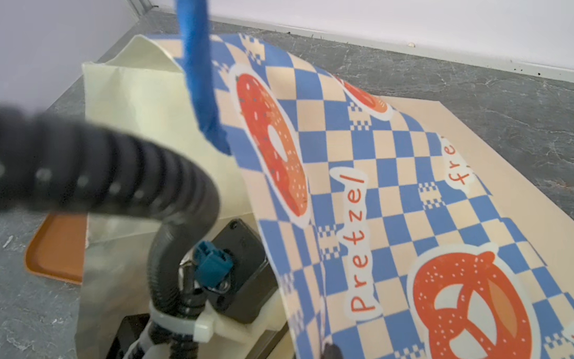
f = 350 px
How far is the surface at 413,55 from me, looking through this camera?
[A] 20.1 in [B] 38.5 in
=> [A]
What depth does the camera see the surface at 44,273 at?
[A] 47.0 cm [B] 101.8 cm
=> [A]
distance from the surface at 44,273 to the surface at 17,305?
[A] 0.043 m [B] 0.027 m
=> [A]
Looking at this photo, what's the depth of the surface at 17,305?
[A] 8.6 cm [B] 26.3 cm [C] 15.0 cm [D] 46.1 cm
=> [D]
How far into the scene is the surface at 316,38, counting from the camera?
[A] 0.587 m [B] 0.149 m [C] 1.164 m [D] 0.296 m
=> [A]
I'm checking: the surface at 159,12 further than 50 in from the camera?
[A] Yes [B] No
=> [B]
